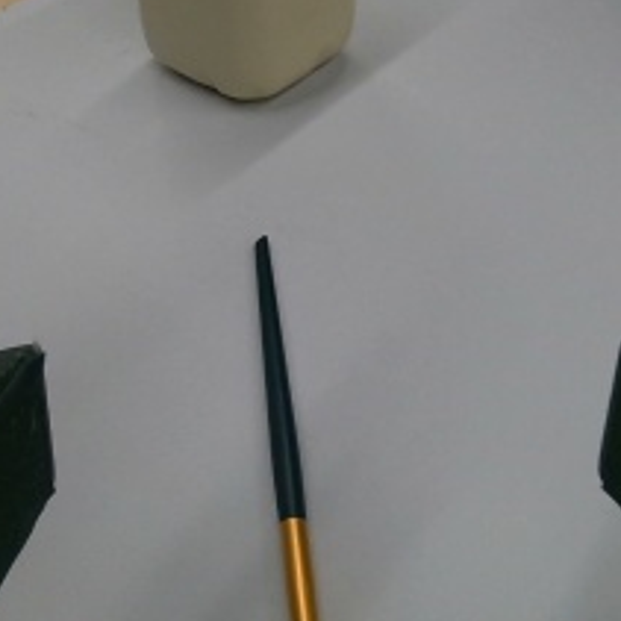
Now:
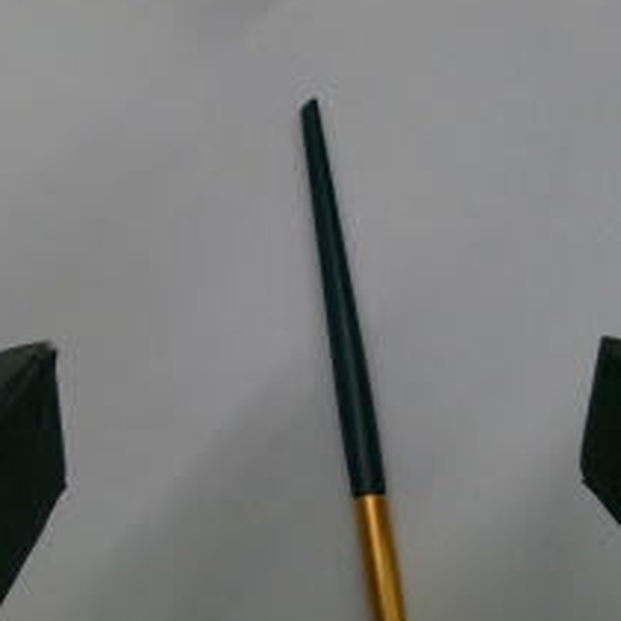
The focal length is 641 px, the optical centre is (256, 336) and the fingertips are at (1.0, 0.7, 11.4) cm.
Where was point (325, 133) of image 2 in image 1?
[272, 259]
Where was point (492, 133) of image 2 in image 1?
[399, 264]
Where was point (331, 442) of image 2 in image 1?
[265, 486]
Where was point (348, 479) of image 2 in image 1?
[276, 508]
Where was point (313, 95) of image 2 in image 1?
[264, 233]
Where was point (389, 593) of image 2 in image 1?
[305, 596]
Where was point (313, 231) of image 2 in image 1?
[258, 324]
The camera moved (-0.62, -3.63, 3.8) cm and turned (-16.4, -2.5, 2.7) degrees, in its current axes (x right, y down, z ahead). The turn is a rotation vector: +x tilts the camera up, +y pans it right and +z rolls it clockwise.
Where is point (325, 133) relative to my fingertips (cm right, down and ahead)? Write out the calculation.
Match in image 1: (272, 259)
Lens distortion: small
Without the rotation = (272, 259) rotated by (16.4, 2.5, -2.7) degrees = (294, 59)
Disparity in y = 59 - 133 = -74 px
Pixels from centre = 59 - 336 = -277 px
Depth = (focal length * move down - pixels from centre * move ahead) / disparity = (641 * (-3.63) - (-277) * 3.8) / (-74) = (-2326.83 - (-1052.6)) / (-74) = -1274.23 / (-74) = 17.2 cm
Right of the camera = (x - centre x) * depth / focal length = (325 - 256) * 17.2 / 641 = 1.9 cm
Down from the camera = (y - centre y) * depth / focal length = (133 - 336) * 17.2 / 641 = -5.4 cm
From the fingertips = (right, down, depth) - fingertips = (1.9, -5.4, 17.2) - (1.0, 0.7, 11.4) = (0.9, -6.1, 5.8) cm
If I closed now, would that point be between the fingertips? no
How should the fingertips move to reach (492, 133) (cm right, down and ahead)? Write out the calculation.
Match in image 1: (399, 264)
Lens distortion: small
Without the rotation = (399, 264) rotated by (16.4, 2.5, -2.7) degrees = (433, 56)
Disparity in y = 56 - 133 = -77 px
Pixels from centre = 56 - 336 = -280 px
Depth = (focal length * move down - pixels from centre * move ahead) / disparity = (641 * (-3.63) - (-280) * 3.8) / (-77) = (-2326.83 - (-1064)) / (-77) = -1262.83 / (-77) = 16.4 cm
Right of the camera = (x - centre x) * depth / focal length = (492 - 256) * 16.4 / 641 = 6.0 cm
Down from the camera = (y - centre y) * depth / focal length = (133 - 336) * 16.4 / 641 = -5.2 cm
From the fingertips = (right, down, depth) - fingertips = (6.0, -5.2, 16.4) - (1.0, 0.7, 11.4) = (5.0, -5.9, 5.0) cm
If I closed now, would that point be between the fingertips? no
